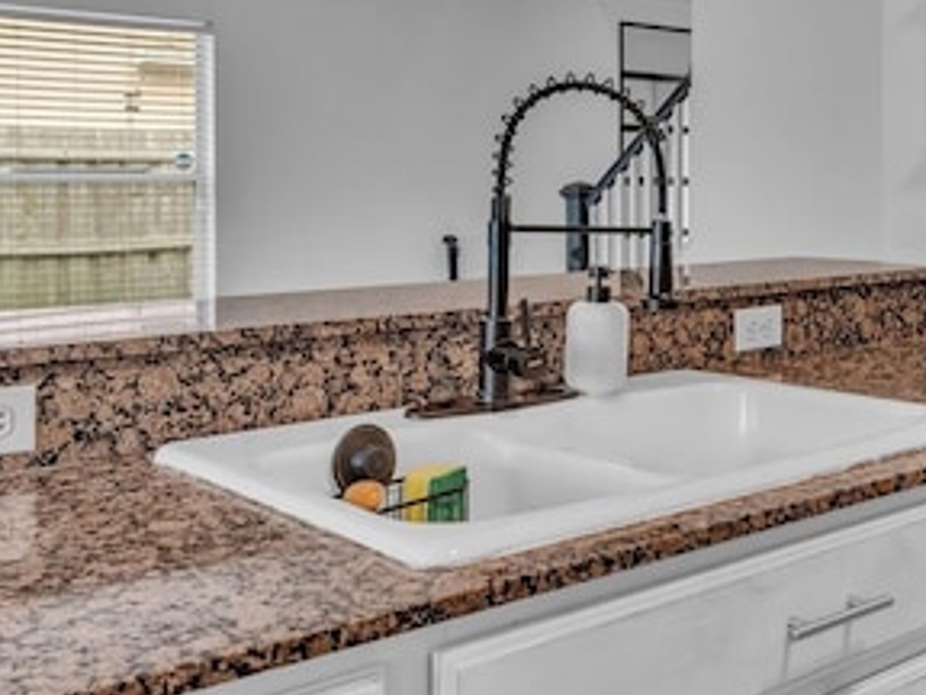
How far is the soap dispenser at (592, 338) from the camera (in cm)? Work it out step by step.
Edge pixels: (600, 266), (595, 396)
Physical size ≈ 18.1 cm
Size in pixels = √((600 − 595)² + (396 − 266)²) = 130 px
Focal length ≈ 1250 px
Distance = focal length × physical size / size in pixels = 1250 × 18.1 / 130 = 174.0 cm
